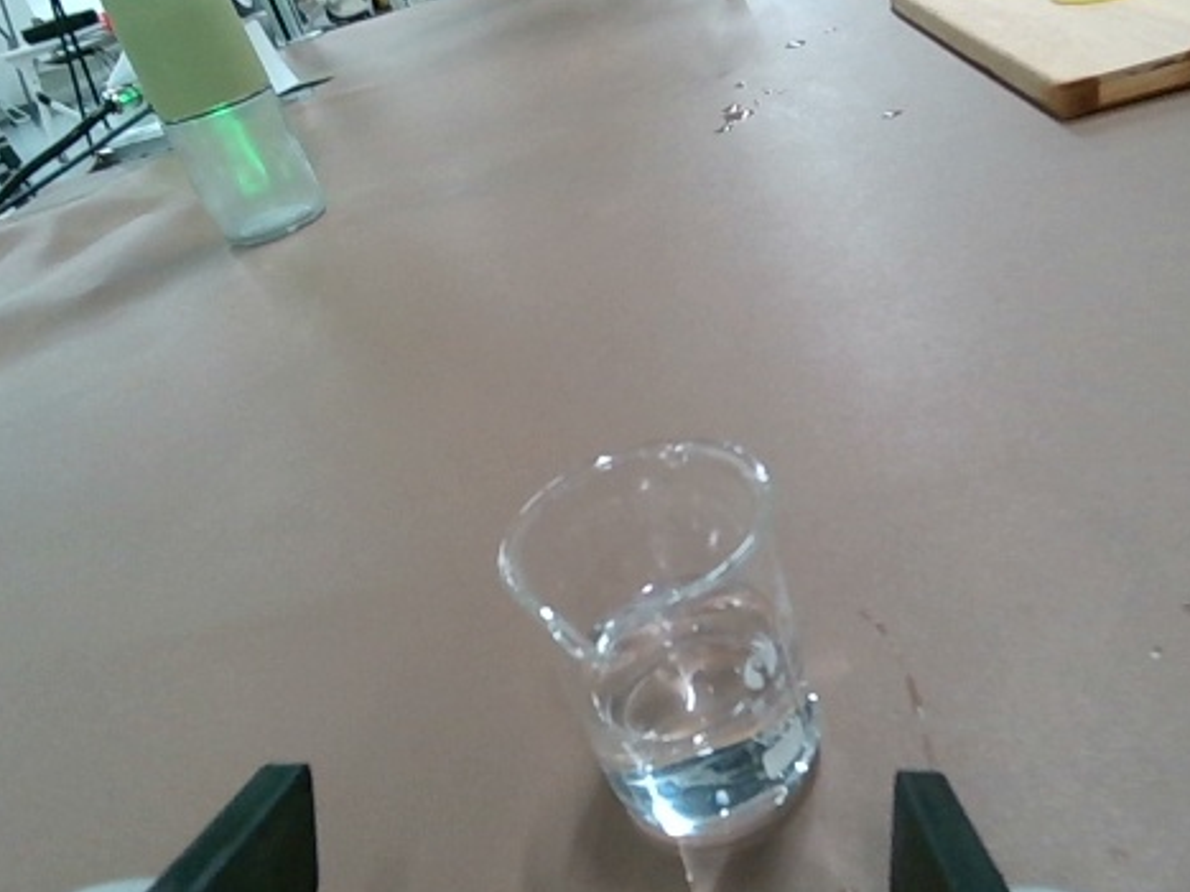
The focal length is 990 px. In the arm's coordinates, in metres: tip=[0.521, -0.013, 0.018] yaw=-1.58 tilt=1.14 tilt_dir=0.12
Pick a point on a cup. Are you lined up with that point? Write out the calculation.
Cup: at (640, 556)
Going straight down, the gripper lands at: (656, 877)
Gap right in the image ≈ -0.005 m
Gap up in the image ≈ 0.091 m
Image right, in the arm's axes = (cos(yaw), sin(yaw)) = (cos(-1.58), sin(-1.58)) = (-0.009, -1.000)
Image up, in the arm's axes = (-sin(yaw), cos(yaw)) = (1.000, -0.009)
Move = gap right × image right + gap up × image up = -0.005 × (-0.009, -1.000) + 0.091 × (1.000, -0.009) = (0.091, 0.004) m
Goal = tip + move = (0.521, -0.013) + (0.091, 0.004) = (0.612, -0.009) m
Length of the move = √(0.091² + 0.004²) = 0.091 m
Lined up (within 0.02 m)? 0.091 ≥ 0.02, so no
